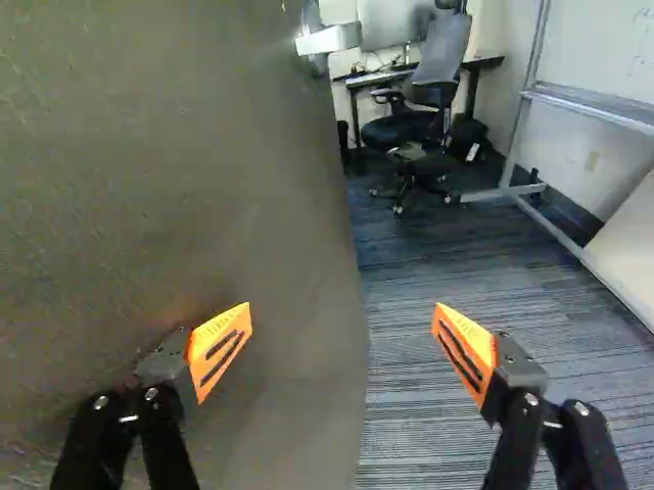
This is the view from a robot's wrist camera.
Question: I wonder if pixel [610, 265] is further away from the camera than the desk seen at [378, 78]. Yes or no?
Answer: no

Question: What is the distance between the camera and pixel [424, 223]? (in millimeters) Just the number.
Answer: 1653

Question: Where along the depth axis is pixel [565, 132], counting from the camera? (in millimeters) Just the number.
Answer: 1394

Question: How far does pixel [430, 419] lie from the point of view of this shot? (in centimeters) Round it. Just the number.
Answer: 82

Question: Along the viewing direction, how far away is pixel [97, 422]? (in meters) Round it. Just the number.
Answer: 0.09

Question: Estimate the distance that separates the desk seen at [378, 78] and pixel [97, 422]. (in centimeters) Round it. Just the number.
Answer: 242

